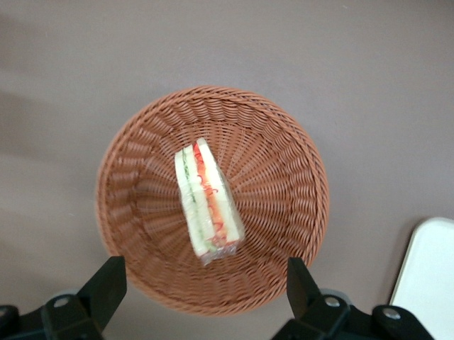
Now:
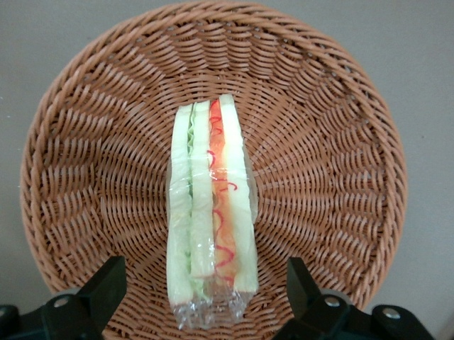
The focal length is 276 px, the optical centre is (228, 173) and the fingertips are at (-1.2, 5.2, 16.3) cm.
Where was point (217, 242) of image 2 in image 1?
[213, 221]
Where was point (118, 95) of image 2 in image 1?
[138, 157]
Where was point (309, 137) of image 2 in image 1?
[259, 147]
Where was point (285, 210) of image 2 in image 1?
[259, 196]
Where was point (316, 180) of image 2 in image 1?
[272, 172]
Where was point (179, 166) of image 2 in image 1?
[184, 188]
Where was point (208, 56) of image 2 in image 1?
[183, 118]
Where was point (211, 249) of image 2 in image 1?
[211, 225]
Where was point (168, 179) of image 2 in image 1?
[180, 197]
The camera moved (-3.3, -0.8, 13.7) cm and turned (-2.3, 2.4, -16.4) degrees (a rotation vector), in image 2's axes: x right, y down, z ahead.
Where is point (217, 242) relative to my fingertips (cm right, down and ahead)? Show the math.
Same point in image 1: (213, 221)
Lens distortion: small
Corrected for the turn = (213, 221) rotated by (2.3, -2.4, 16.4) degrees = (190, 202)
Disparity in y = 202 - 242 = -40 px
Pixels from centre = 202 - 173 = 29 px
Depth = (focal length × move down - pixels from centre × move ahead) / disparity = (276 × (-0.8) - 29 × 13.7) / (-40) = (-220.8 - 397.3) / (-40) = -618.1 / (-40) = 15.5 cm
Right of the camera = (x - centre x) × depth / focal length = (217 - 228) × 15.5 / 276 = -0.6 cm
Down from the camera = (y - centre y) × depth / focal length = (242 - 173) × 15.5 / 276 = 3.9 cm
Offset = (right, down, depth) - fingertips = (-0.6, 3.9, 15.5) - (-1.2, 5.2, 16.3) = (0.6, -1.3, -0.8) cm
Between the fingers? maybe
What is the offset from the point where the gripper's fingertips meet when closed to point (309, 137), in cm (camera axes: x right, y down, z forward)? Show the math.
Same point in image 1: (259, 147)
Lens distortion: small
Corrected for the turn = (259, 147) rotated by (2.3, -2.4, 16.4) degrees = (255, 144)
Disparity in x = 255 - 309 = -54 px
Pixels from centre = 255 - 228 = 27 px
Depth = (focal length × move right - pixels from centre × move ahead) / disparity = (276 × (-3.3) - 27 × 13.7) / (-54) = (-910.8 - 369.9) / (-54) = -1280.7 / (-54) = 23.7 cm
Right of the camera = (x - centre x) × depth / focal length = (309 - 228) × 23.7 / 276 = 7.0 cm
Down from the camera = (y - centre y) × depth / focal length = (137 - 173) × 23.7 / 276 = -3.1 cm
Offset = (right, down, depth) - fingertips = (7.0, -3.1, 23.7) - (-1.2, 5.2, 16.3) = (8.2, -8.3, 7.4) cm
Between the fingers? no
